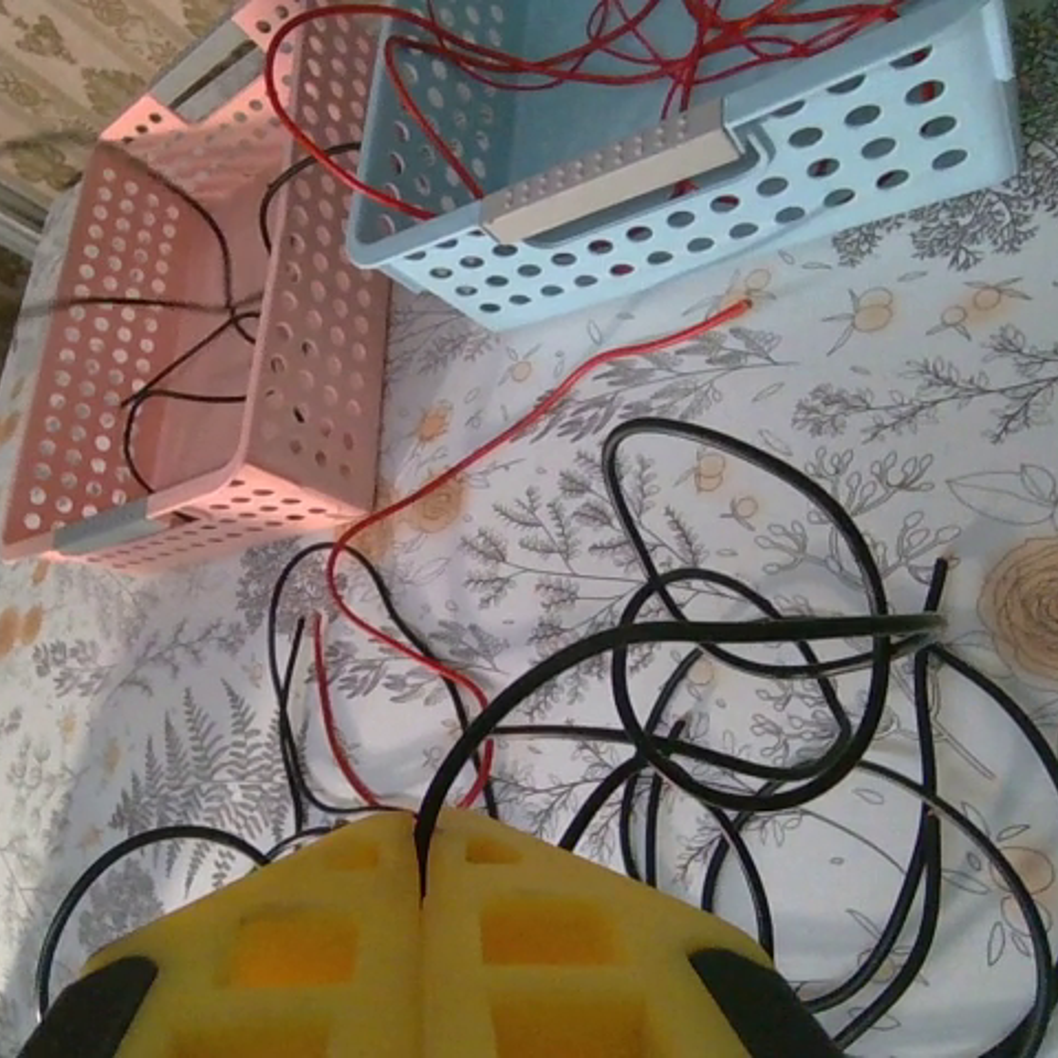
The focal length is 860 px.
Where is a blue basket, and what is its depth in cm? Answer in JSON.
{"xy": [891, 122], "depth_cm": 22.9}
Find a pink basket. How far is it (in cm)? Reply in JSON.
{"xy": [278, 463], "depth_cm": 34.4}
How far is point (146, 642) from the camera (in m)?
0.487
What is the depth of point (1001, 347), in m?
0.240
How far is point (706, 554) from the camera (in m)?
0.281
